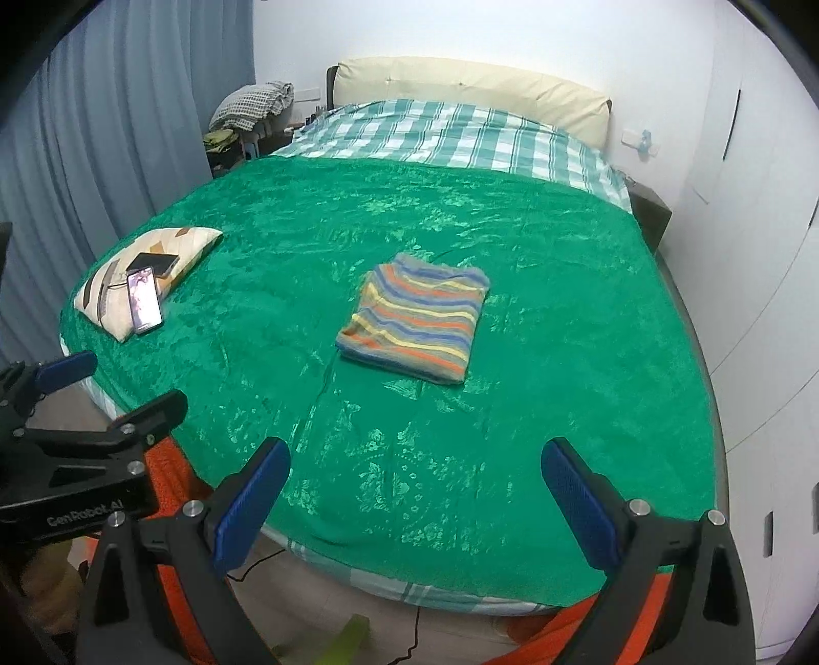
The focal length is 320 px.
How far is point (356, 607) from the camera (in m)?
0.607
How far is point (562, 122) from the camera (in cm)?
126.2
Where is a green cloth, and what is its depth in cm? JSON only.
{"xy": [416, 481], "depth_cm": 37.3}
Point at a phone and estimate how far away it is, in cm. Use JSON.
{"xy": [143, 298], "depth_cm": 52.3}
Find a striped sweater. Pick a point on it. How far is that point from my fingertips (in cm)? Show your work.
Where the fingertips would meet: at (416, 438), depth: about 12.9 cm
Striped sweater: at (413, 322), depth: about 53.6 cm
Ahead = object depth - fingertip depth = 53.6 - 12.9 = 40.7 cm
Right of the fingertips: about -0.1 cm
Down from the fingertips: about -8.5 cm
Straight-line distance = sqrt(ahead^2 + right^2 + down^2) = sqrt(40.7^2 + (-0.1)^2 + (-8.5)^2) = 41.6 cm
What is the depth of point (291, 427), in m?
0.411
